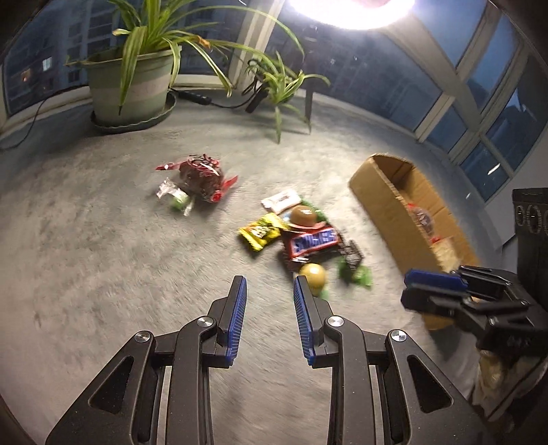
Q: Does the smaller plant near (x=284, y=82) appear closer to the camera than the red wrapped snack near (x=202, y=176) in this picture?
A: no
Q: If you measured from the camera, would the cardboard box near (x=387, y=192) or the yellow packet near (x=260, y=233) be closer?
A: yellow packet
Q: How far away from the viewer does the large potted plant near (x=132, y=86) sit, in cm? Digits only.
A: 18.2
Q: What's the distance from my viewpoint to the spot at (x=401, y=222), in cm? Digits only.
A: 22.5
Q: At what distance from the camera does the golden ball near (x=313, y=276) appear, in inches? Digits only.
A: 7.1
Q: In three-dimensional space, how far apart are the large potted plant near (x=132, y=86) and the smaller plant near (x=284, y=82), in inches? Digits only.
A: 8.9
